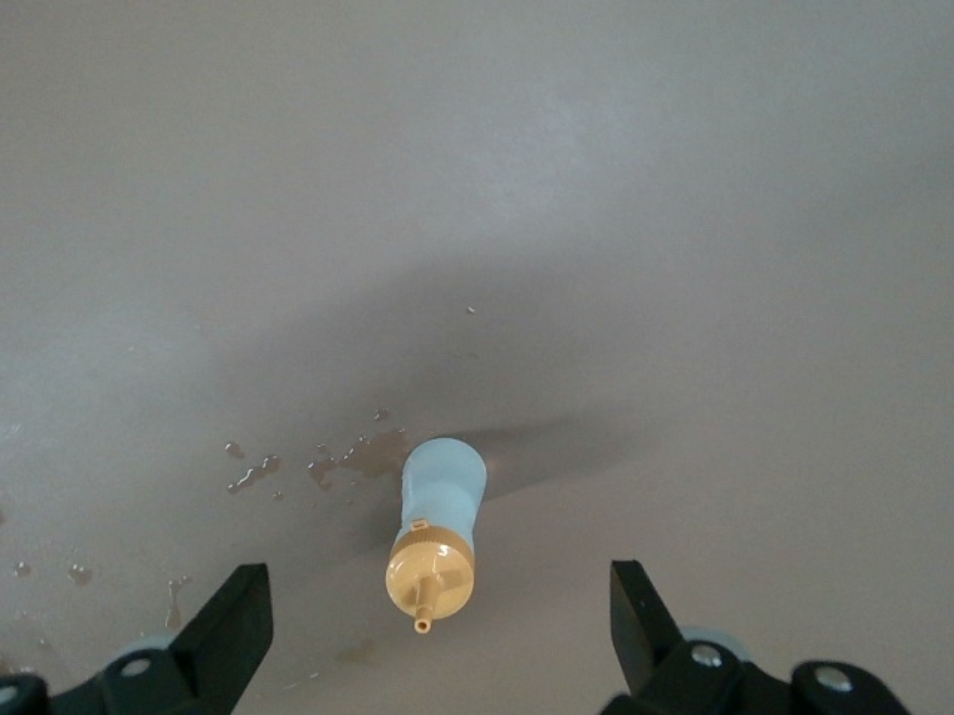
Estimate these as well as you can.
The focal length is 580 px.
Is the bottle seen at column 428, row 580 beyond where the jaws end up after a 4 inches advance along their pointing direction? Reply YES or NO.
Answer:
YES
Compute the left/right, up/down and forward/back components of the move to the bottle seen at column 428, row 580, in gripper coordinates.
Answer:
left: 0.7 inches, down: 3.5 inches, forward: 6.5 inches
